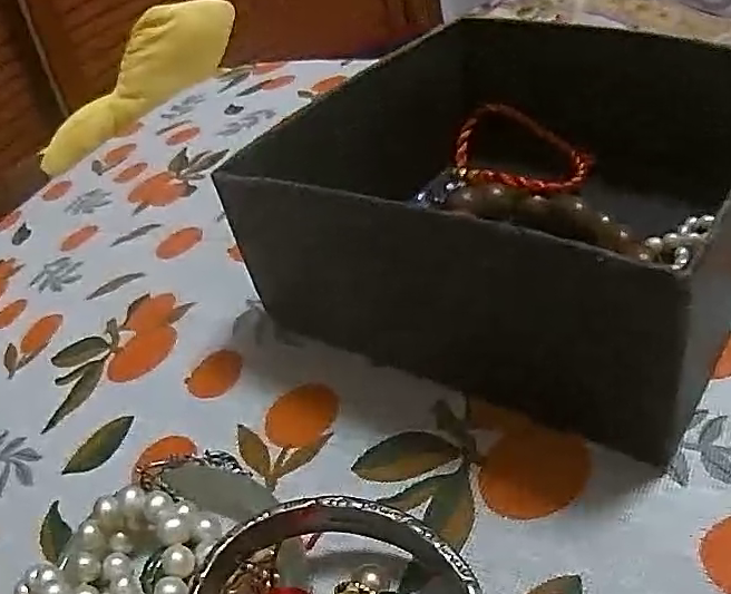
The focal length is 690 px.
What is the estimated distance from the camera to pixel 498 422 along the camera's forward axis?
16.5 cm

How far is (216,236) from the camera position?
275 mm

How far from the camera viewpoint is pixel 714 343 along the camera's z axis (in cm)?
14.7

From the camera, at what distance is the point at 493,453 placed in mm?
158

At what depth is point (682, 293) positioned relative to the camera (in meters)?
0.11

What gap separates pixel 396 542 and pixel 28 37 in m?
0.89

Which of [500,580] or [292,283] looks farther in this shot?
[292,283]

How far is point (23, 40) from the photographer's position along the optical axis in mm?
782

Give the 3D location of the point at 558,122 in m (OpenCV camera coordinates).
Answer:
(0.069, -0.067, 0.243)

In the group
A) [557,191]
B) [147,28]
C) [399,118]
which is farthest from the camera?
[147,28]

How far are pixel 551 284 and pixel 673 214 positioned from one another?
110 millimetres

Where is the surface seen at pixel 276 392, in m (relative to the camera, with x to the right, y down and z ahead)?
(-0.025, 0.027, 0.193)

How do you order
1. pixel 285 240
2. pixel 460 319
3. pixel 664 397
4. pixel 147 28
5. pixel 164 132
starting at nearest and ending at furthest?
1. pixel 664 397
2. pixel 460 319
3. pixel 285 240
4. pixel 164 132
5. pixel 147 28

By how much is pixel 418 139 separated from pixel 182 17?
0.45 metres

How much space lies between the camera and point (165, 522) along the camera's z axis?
0.485ft

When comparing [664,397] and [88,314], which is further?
[88,314]

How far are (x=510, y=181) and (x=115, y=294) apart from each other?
15.7cm

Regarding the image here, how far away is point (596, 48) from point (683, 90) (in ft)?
0.11

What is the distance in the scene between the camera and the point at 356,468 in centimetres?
16.5

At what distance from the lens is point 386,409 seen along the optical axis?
17.8cm

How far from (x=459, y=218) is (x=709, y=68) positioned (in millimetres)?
123

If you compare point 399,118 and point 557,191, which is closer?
point 557,191

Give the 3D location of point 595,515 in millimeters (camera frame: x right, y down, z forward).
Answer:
(50, 47, 137)
